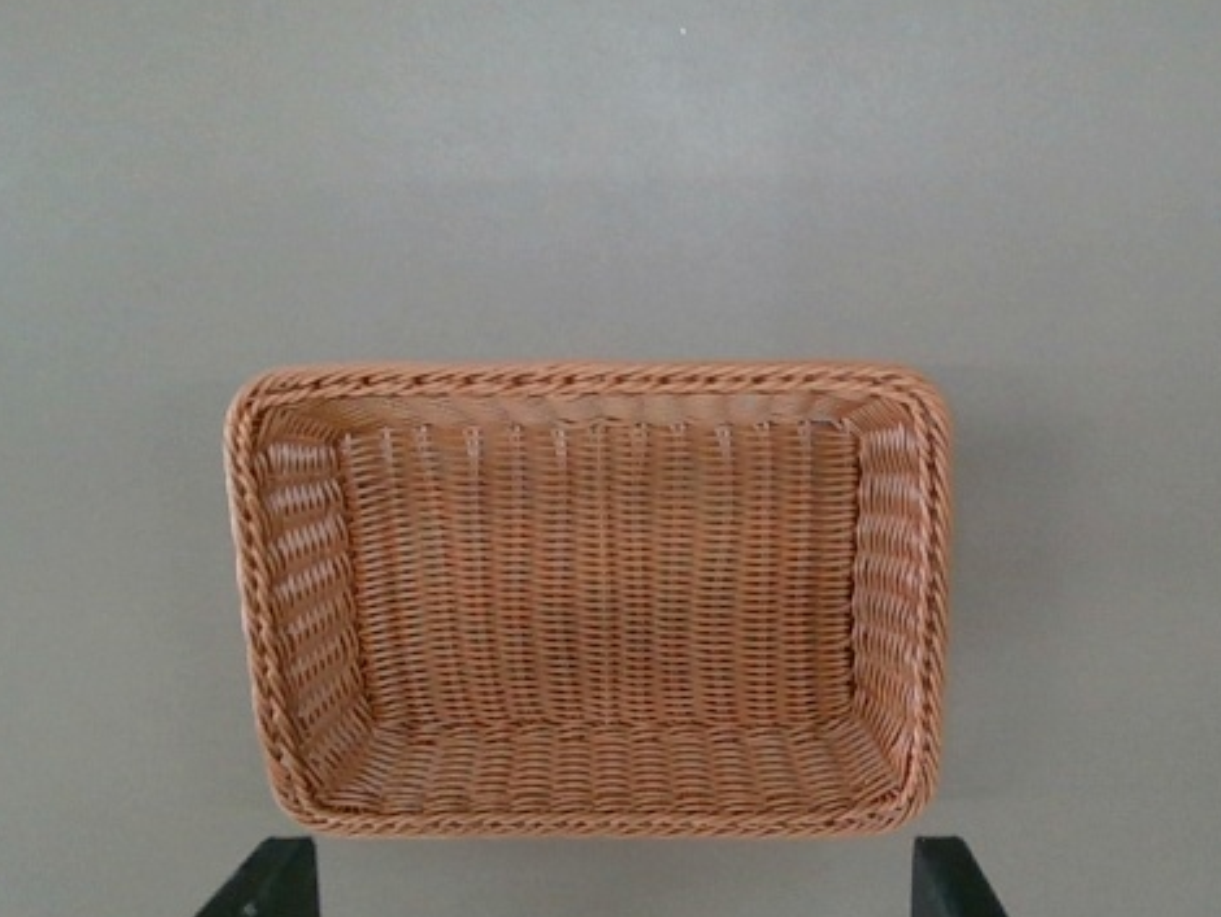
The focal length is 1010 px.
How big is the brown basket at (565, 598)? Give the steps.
Actual span ≈ 34.0 cm
Edges: (245, 600), (944, 600)
Apparent span = 944 - 245 = 699 px
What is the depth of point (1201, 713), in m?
0.563
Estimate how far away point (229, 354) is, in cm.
52.7
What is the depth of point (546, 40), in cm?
49.2
